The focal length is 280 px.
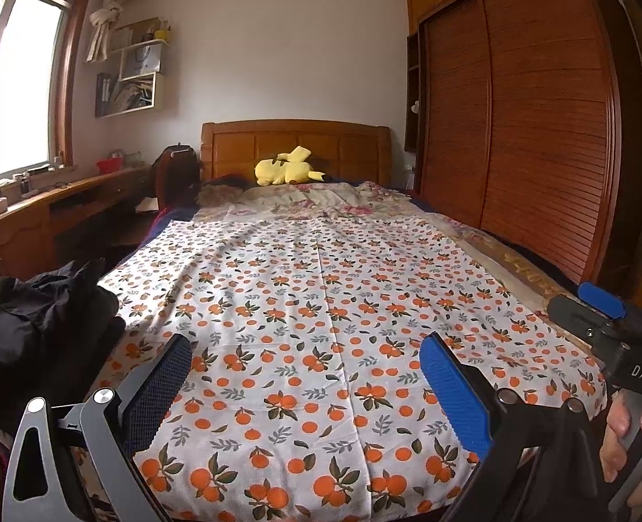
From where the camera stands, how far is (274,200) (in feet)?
5.293

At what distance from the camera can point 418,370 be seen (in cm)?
42.7

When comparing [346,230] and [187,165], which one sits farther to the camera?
[187,165]

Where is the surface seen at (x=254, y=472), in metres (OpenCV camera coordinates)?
(-0.071, 0.240, 0.243)

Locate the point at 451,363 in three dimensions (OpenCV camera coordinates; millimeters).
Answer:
(50, 38, 92)

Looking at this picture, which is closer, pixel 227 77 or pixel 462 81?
pixel 462 81

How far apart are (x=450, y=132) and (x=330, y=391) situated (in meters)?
1.581

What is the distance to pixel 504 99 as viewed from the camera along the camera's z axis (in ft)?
2.941

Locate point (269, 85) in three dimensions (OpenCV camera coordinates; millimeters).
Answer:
(-381, -1338, 1805)

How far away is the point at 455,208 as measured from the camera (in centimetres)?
143.3

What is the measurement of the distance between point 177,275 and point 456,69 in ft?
5.647

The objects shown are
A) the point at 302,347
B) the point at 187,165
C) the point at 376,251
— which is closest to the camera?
the point at 302,347

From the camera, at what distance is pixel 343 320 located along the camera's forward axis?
22.52 inches

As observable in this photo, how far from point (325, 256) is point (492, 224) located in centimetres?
83.3

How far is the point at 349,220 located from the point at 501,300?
2.590ft

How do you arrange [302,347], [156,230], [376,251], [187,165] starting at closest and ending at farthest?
[302,347] → [376,251] → [156,230] → [187,165]

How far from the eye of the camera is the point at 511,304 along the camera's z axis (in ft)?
1.968

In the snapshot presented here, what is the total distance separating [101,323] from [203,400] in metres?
0.249

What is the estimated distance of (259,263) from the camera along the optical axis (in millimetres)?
809

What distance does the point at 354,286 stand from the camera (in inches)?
28.09

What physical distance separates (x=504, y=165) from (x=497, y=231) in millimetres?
301

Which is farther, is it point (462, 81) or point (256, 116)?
point (256, 116)

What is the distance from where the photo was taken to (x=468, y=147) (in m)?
1.253
